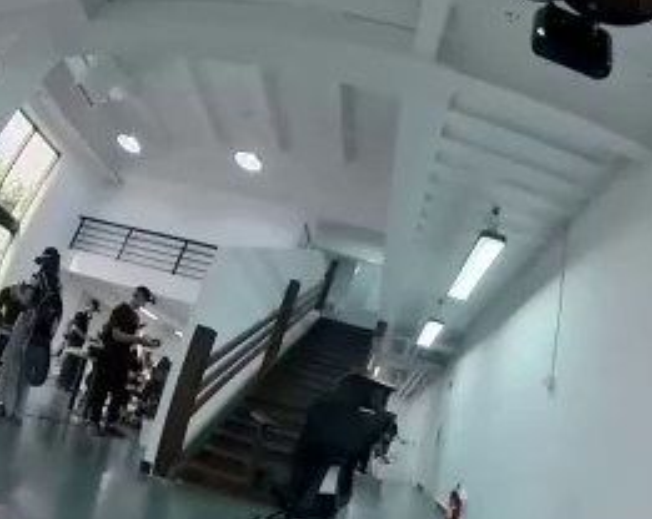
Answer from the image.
[request] How far off is the office chair at 326,455 from whoever took this picture? Give it in feet. Round it. Tell me briefly.
[reply] Approximately 6 feet.
[request] Please identify which of pixel 513,298 and pixel 443,6 is nearest the camera. Tell me briefly.
[reply] Pixel 443,6 is closest.
[request] Is the camera more than 4 feet away from pixel 348,3? Return a boolean.
[reply] True
[request] How far into the scene is pixel 515,480, counting from the camera? Give it in feet. Round it. Tell me briefly.
[reply] Its depth is about 7 feet.
